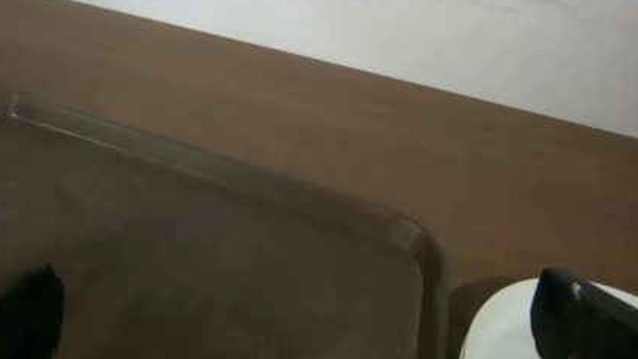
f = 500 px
Work out how far the gripper fingertips are from the tray seen at (246, 278).
A. 0.511 meters
B. 0.226 meters
C. 0.340 meters
B. 0.226 meters
